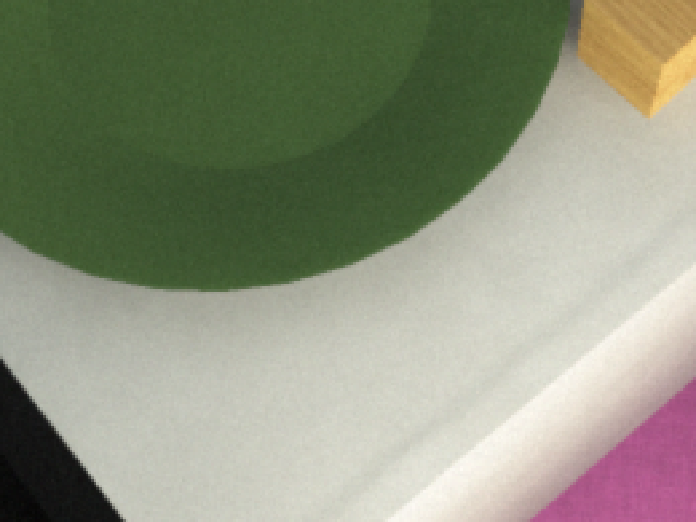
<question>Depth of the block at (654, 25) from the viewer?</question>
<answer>About 36.2 cm</answer>
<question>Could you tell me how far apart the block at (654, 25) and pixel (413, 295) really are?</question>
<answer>About 12.4 cm</answer>
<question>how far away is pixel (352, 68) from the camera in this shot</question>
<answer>About 40.8 cm</answer>
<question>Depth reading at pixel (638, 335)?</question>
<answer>About 40.4 cm</answer>
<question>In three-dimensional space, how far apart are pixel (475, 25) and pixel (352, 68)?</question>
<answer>About 4.8 cm</answer>
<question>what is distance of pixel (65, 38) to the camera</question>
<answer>About 42.7 cm</answer>
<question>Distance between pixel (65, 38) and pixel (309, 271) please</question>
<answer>About 13.8 cm</answer>
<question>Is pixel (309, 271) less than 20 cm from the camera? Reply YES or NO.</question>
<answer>NO</answer>
